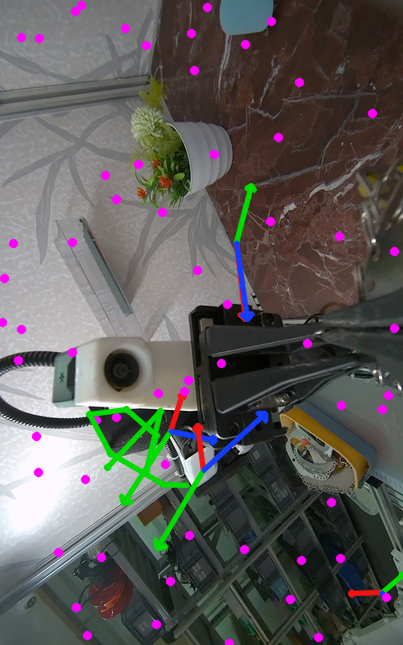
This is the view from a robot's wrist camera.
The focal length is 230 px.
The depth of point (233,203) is 57 cm.
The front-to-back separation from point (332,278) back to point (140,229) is 20 cm.
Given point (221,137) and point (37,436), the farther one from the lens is point (37,436).
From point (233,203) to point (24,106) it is 51 cm.
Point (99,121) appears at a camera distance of 61 cm.
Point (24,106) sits 53 cm from the camera.
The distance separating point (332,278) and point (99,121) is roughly 70 cm.
